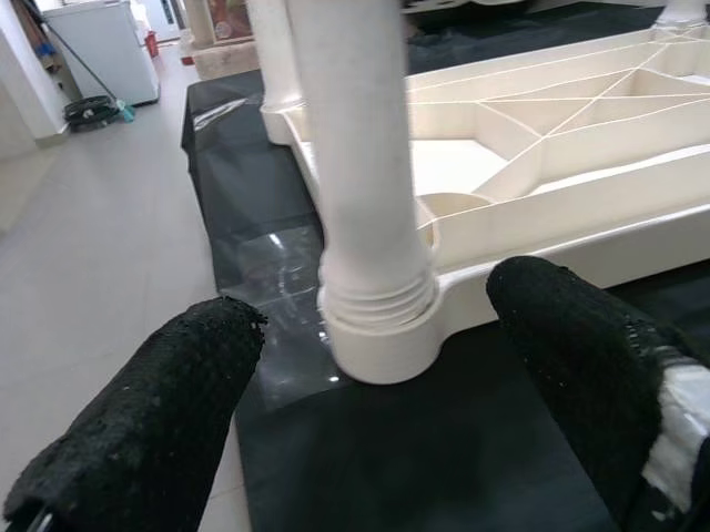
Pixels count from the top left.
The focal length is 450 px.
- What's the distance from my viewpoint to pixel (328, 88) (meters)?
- About 0.142 m
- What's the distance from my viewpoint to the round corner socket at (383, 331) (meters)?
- About 0.189 m
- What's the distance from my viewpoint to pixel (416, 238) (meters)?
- About 0.179 m
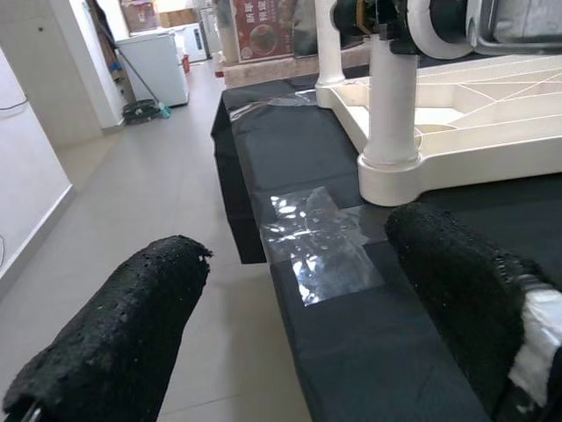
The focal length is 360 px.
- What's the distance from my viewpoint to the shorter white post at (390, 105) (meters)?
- About 0.286 m
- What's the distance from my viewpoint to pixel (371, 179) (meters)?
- About 0.316 m
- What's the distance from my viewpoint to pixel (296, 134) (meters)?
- About 0.508 m
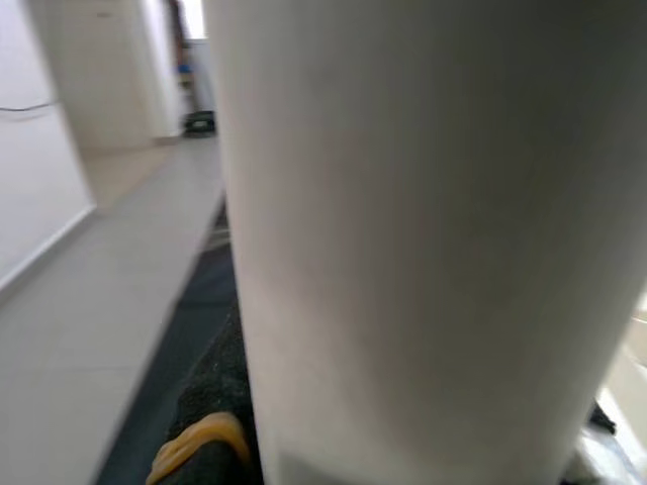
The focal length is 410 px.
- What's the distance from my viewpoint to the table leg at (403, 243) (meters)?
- About 0.040 m
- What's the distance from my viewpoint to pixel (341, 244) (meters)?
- About 0.042 m
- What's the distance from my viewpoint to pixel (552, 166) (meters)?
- About 0.037 m
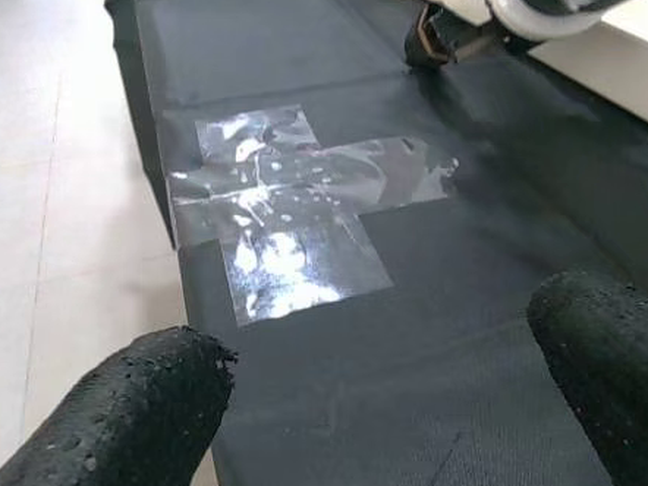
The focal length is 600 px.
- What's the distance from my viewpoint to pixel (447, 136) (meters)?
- About 0.294 m
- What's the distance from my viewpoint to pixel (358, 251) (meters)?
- About 0.229 m
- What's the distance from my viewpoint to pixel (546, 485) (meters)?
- About 0.149 m
